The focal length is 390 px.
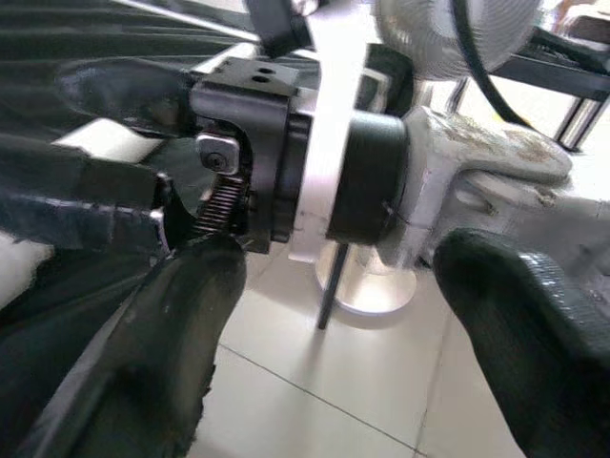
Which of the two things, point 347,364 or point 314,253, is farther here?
point 347,364

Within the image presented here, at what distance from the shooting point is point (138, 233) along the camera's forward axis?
3.97 inches

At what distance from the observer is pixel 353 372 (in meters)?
0.862

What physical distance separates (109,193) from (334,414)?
2.741 feet

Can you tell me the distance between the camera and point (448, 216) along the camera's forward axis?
4.31 inches

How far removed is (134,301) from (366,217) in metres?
0.069

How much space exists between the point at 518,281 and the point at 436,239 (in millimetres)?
44

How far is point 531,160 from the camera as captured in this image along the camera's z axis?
0.103 meters

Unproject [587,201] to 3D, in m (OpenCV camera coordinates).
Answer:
(0.075, -0.007, 0.103)

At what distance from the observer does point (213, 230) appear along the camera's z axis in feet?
0.339

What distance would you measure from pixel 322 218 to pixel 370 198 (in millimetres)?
15

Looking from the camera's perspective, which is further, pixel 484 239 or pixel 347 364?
pixel 347 364

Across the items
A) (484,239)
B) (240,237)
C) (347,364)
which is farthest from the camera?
(347,364)

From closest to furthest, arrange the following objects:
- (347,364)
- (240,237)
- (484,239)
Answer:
(484,239)
(240,237)
(347,364)

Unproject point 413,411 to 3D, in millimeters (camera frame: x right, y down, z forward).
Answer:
(226, 393, 824)

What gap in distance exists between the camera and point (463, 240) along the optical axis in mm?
89

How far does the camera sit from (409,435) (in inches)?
31.50

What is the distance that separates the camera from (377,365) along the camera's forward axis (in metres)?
0.870

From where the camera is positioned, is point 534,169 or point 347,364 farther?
point 347,364

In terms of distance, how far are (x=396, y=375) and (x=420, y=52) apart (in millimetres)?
665

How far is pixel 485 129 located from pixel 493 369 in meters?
0.067

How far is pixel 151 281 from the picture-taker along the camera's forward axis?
0.235 feet

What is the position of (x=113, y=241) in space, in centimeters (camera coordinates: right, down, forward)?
(-5.1, 0.4, 10.2)
